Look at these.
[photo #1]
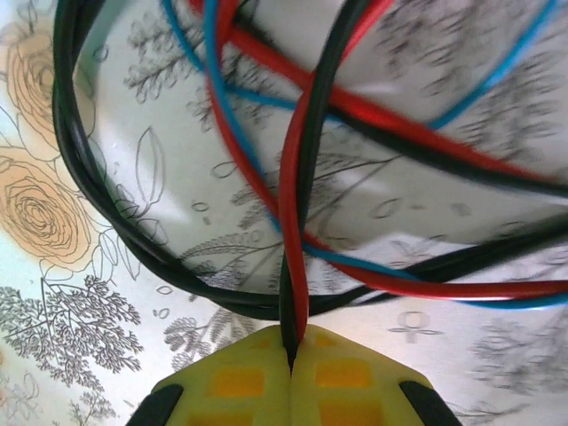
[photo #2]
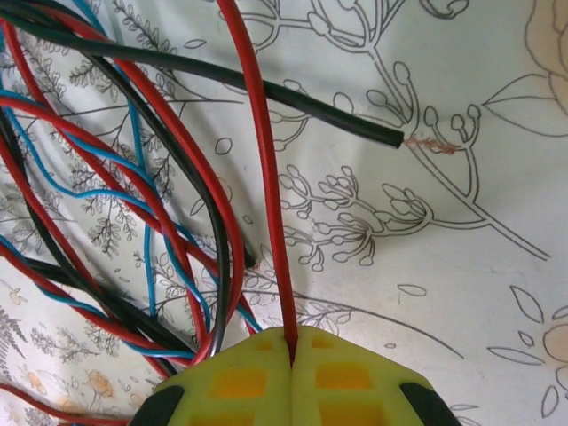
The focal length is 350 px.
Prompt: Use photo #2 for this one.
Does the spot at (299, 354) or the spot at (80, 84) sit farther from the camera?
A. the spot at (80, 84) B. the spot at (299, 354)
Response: A. the spot at (80, 84)

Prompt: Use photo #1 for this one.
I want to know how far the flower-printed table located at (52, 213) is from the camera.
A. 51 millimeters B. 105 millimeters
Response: B. 105 millimeters

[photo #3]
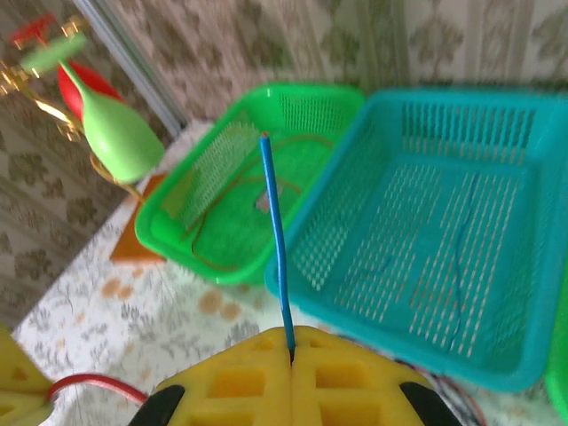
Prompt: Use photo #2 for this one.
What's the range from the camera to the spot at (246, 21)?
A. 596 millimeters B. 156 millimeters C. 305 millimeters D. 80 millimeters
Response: D. 80 millimeters

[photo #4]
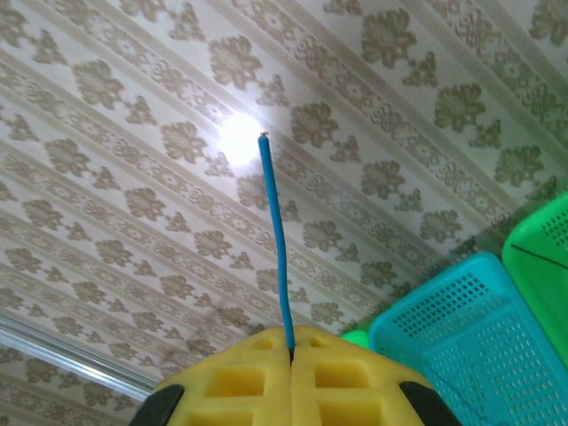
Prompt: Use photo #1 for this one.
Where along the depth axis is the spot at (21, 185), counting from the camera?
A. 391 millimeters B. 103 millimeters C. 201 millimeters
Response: B. 103 millimeters

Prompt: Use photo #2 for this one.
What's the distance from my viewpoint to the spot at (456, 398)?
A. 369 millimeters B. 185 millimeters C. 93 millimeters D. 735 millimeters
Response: C. 93 millimeters

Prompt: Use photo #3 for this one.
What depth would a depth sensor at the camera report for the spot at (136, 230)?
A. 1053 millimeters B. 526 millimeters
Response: B. 526 millimeters

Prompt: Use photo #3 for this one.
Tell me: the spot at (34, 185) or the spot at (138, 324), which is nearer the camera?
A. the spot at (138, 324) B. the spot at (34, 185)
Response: A. the spot at (138, 324)

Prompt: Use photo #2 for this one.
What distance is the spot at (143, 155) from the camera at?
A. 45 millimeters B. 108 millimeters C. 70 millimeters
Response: B. 108 millimeters

